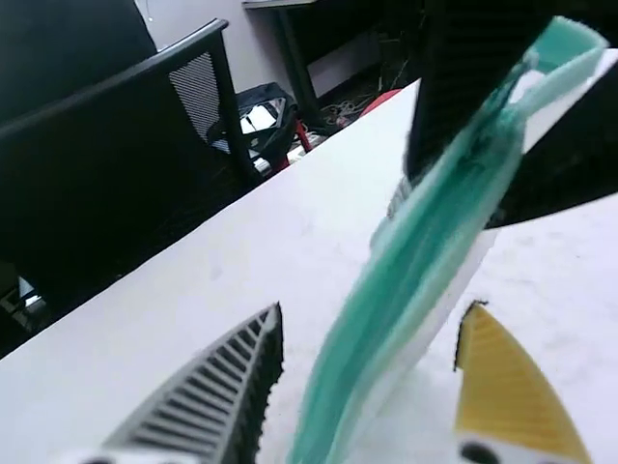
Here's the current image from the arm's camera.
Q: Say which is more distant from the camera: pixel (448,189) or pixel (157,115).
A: Pixel (157,115).
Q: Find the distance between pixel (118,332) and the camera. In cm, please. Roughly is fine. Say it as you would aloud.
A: Forty-six centimetres.
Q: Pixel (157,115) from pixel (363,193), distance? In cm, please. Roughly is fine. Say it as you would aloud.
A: Thirty-five centimetres.
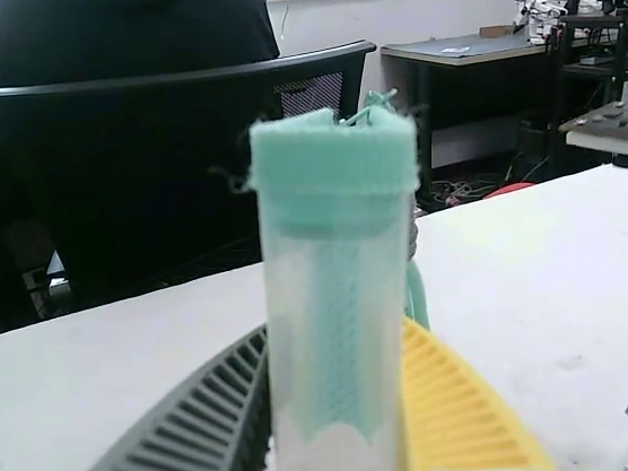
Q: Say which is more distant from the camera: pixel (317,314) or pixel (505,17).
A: Pixel (505,17).
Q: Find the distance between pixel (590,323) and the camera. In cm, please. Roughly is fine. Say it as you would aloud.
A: Forty centimetres.
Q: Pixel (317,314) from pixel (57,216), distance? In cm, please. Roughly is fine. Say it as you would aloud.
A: Sixty-six centimetres.
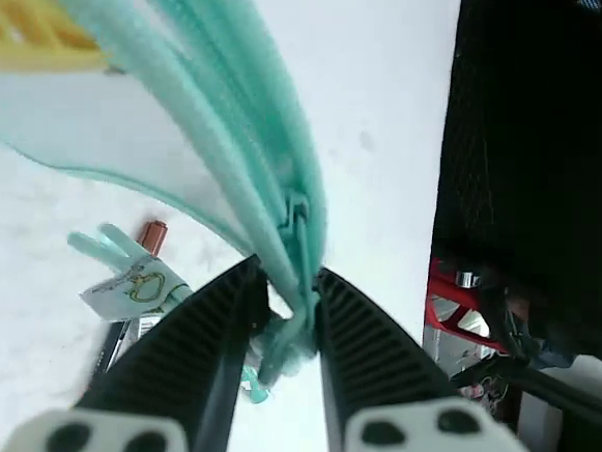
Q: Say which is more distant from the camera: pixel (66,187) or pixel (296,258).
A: Pixel (66,187).
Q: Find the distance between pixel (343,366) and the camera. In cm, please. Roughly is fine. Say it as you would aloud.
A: Ten centimetres.
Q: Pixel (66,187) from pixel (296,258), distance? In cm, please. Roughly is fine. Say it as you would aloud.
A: Twenty-one centimetres.
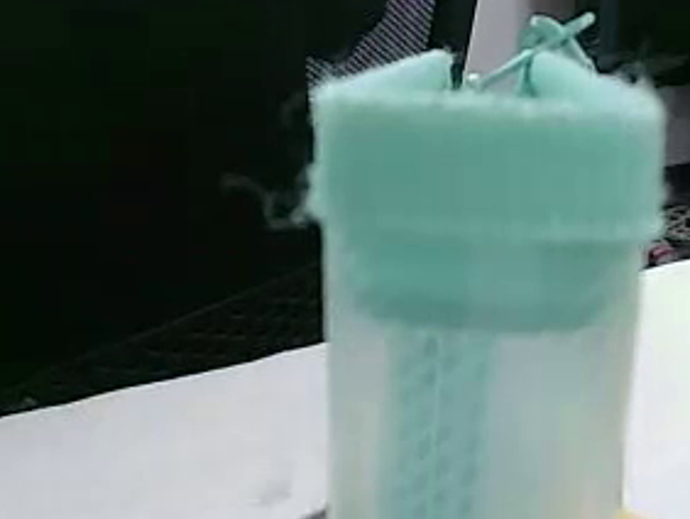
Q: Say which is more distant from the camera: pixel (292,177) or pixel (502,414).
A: Pixel (292,177).
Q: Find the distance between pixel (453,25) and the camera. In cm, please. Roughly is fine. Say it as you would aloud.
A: Seventy-six centimetres.
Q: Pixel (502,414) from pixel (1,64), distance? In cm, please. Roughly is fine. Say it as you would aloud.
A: Fifty-five centimetres.
